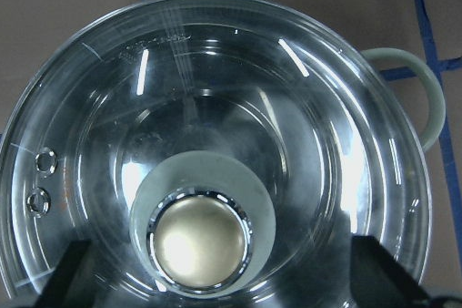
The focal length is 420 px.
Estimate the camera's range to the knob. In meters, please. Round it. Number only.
0.17
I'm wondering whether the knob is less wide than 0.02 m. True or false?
False
